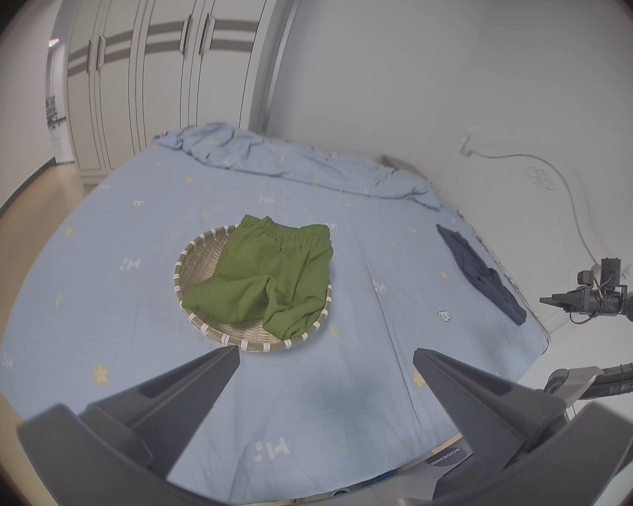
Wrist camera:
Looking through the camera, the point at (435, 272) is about 24 inches away.
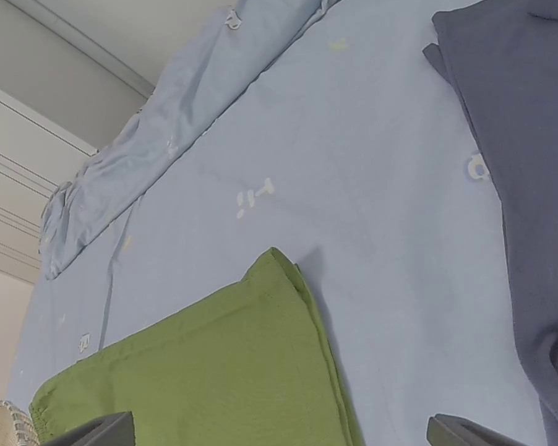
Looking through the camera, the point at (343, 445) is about 6 inches away.
